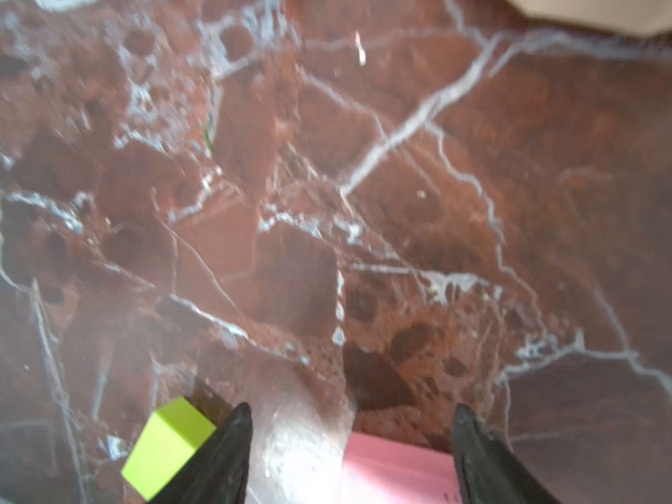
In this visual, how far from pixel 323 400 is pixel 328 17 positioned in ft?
0.500

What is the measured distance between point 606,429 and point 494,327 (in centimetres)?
4.6

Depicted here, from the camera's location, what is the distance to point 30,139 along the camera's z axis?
0.164 meters

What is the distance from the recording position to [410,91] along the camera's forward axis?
0.373 feet

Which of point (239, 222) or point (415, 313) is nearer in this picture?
point (415, 313)

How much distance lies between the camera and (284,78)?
12.8 cm

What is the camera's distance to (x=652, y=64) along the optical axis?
9.4cm

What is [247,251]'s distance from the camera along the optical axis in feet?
0.420

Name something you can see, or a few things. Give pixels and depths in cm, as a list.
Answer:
- loose pink block [396,463]: 9.5 cm

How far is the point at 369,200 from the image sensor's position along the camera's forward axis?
11.6 cm

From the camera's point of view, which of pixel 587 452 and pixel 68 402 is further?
pixel 68 402

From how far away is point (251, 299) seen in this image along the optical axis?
4.98 inches

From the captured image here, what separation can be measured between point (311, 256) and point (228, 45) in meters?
0.102

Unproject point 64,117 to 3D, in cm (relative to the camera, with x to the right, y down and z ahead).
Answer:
(-14.4, -6.7, 15.9)

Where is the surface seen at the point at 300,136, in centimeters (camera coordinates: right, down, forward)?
(-1.5, -4.7, 12.5)

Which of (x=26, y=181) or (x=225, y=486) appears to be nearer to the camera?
(x=225, y=486)

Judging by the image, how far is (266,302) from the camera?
12.5cm

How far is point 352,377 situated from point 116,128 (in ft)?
0.531
